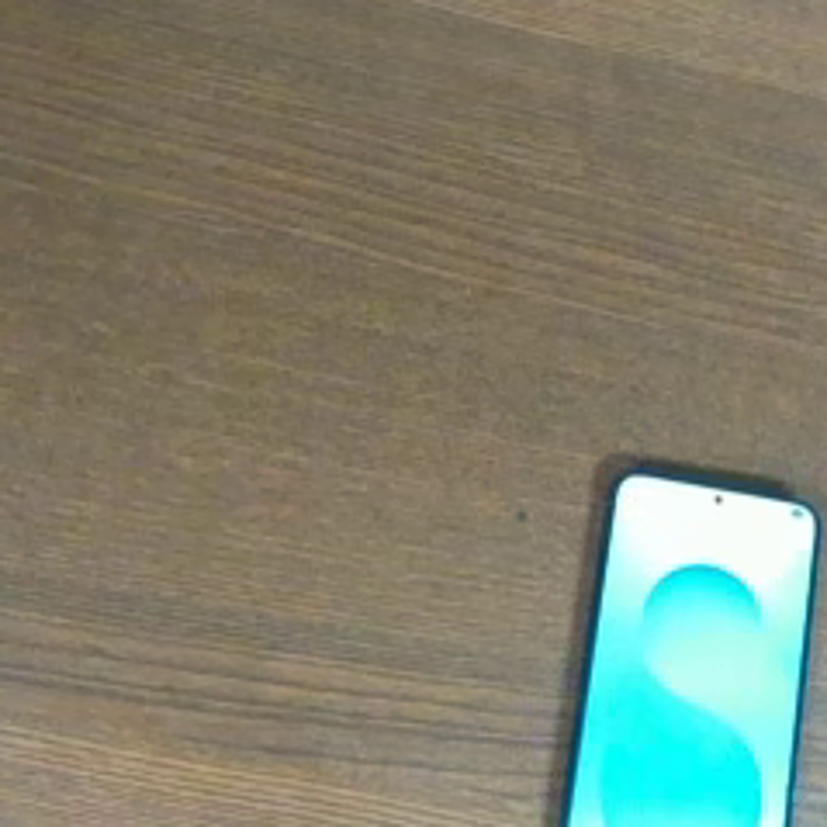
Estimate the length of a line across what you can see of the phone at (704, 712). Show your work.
Actual size ≈ 7.4 cm
Edge pixels: (583, 700), (797, 722)
Apparent size = sqrt((797 - 583)^2 + (722 - 700)^2) = 215 px
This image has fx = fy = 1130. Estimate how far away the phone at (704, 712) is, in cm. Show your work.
Depth = focal length * actual size / apparent size = 1130 * 7.4 / 215 = 38.9 cm
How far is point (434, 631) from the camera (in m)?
0.381
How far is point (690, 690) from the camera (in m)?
0.379
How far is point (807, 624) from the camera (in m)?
0.391
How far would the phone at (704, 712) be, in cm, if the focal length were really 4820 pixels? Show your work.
Depth = focal length * actual size / apparent size = 4820 * 7.4 / 215 = 165.9 cm
